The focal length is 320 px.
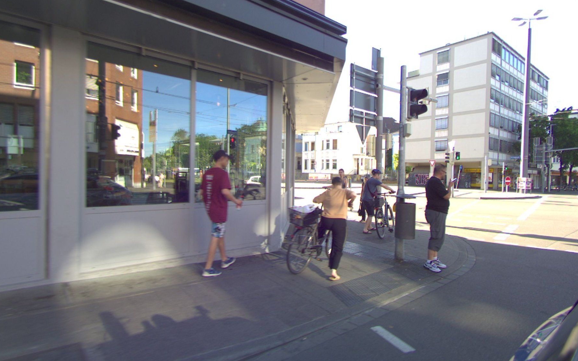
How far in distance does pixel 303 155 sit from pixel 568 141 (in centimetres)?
4280

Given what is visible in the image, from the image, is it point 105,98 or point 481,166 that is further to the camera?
point 481,166

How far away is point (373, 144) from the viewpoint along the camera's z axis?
13335mm

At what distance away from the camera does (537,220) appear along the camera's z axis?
11512mm

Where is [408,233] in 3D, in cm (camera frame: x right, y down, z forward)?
(317, 135, 859)

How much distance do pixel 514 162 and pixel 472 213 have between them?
140 ft

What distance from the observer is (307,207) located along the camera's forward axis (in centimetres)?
456

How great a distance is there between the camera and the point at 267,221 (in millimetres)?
5955

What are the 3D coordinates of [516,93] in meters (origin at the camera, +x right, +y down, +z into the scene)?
(33.15, -12.26, 47.40)

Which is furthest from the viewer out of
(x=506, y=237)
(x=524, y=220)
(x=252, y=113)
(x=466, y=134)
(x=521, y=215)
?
(x=466, y=134)

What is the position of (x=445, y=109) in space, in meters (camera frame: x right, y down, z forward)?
(22.07, -9.65, 45.73)

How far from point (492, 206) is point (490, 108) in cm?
3145

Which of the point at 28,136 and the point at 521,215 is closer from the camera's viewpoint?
the point at 28,136

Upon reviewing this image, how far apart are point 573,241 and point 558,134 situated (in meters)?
47.2

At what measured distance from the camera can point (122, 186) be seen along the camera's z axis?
849 cm

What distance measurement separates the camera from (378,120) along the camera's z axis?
12832 millimetres

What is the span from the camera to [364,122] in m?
12.7

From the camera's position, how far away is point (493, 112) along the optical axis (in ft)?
136

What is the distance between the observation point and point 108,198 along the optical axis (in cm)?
915

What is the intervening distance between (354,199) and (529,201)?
19.1 m

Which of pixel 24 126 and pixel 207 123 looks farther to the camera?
pixel 207 123

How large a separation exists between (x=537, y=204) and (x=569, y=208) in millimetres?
1554

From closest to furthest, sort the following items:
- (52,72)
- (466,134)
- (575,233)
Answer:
(52,72), (575,233), (466,134)
